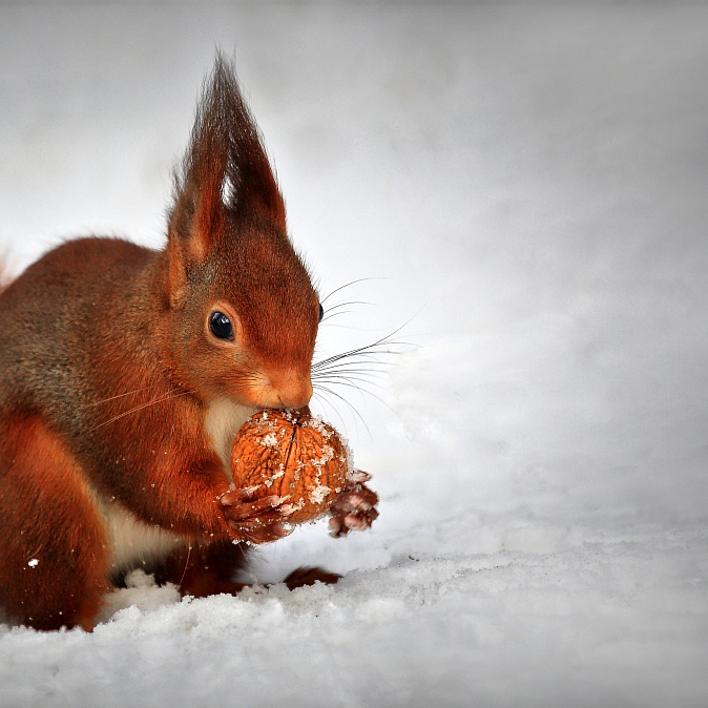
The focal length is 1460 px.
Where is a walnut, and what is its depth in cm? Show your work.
Position in the image: (291, 460)
Edge pixels: (241, 430), (340, 492)
Apparent size = √((340 - 241)² + (492 - 430)²) = 117 px
Physical size ≈ 3.5 cm
Distance from the camera = focal length · physical size / apparent size = 1460 · 3.5 / 117 = 43.7 cm
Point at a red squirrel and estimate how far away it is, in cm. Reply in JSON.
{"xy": [38, 384], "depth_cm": 46.5}
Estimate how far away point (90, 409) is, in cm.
45.6
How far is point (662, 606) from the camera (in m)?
0.398
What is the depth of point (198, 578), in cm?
49.4
